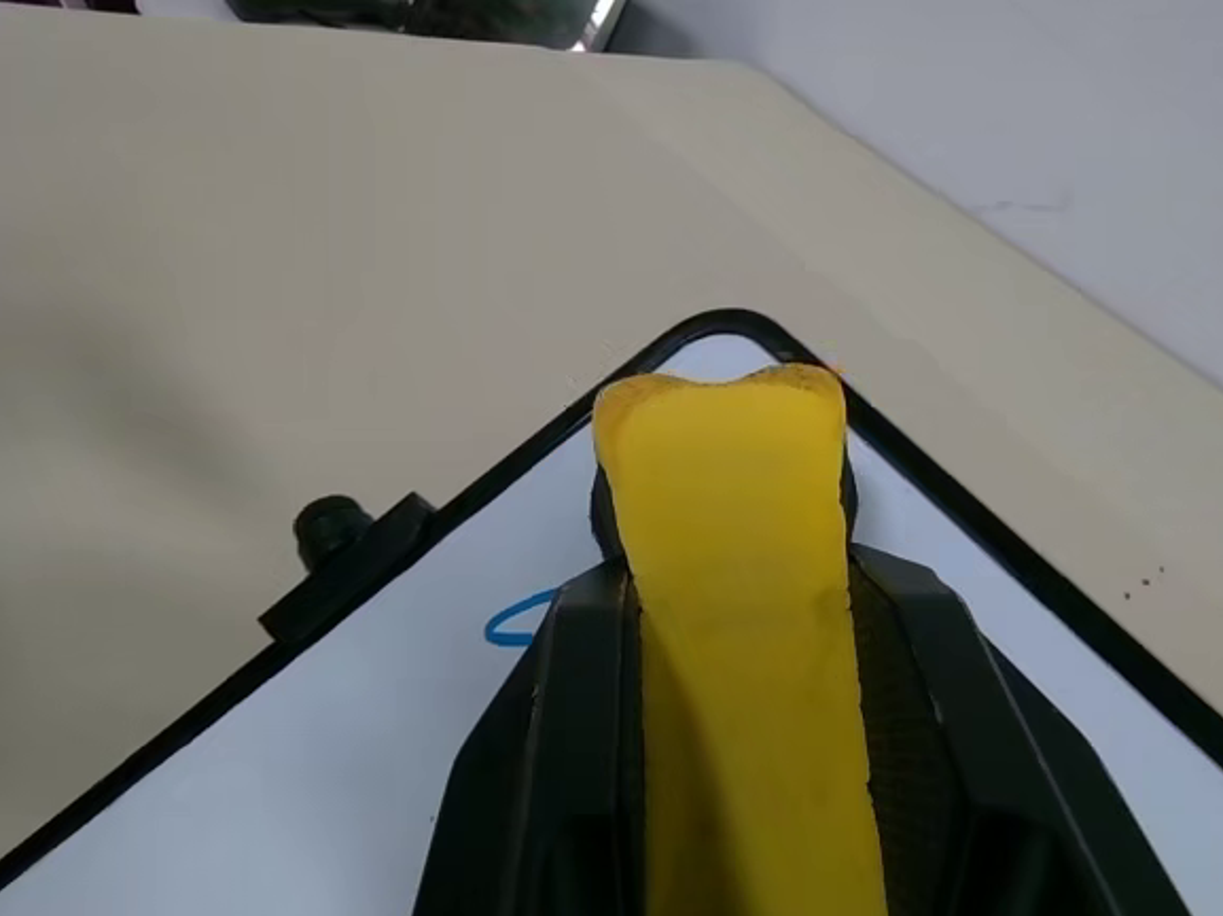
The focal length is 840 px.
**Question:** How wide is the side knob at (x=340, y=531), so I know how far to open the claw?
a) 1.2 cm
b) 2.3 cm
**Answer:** a

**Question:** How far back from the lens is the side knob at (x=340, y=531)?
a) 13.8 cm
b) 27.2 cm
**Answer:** a

